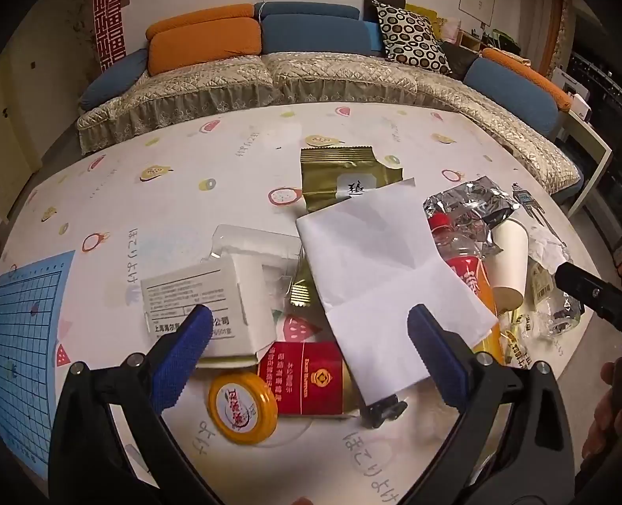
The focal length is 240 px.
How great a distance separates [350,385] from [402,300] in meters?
0.07

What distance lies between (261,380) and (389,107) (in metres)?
0.61

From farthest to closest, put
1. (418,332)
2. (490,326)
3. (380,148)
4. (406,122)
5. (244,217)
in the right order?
(406,122) → (380,148) → (244,217) → (490,326) → (418,332)

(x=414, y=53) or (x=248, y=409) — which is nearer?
(x=248, y=409)

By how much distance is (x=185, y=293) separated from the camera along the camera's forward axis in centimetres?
14.7

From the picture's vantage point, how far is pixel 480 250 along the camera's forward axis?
0.602 ft

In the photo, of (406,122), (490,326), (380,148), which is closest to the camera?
(490,326)

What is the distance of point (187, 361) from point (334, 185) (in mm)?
205

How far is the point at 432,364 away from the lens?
0.08m

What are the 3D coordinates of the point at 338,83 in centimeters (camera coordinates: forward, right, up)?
(89.2, 12.2, 75.0)

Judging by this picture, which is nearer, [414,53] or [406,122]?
[406,122]

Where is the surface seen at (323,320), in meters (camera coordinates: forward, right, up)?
(0.204, 0.011, -0.059)

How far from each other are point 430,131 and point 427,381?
497 mm

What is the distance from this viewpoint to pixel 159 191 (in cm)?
28.9

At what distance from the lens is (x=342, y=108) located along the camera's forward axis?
0.47 m

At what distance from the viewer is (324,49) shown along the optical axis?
116.4 cm

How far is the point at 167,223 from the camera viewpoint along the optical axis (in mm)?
256

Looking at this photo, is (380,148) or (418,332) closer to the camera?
(418,332)

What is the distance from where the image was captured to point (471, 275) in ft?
0.53

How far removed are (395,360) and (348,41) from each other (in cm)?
181.1

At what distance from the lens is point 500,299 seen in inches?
7.37

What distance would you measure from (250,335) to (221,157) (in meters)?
0.29

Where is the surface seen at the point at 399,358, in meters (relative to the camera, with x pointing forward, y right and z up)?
(0.141, 0.058, -0.070)
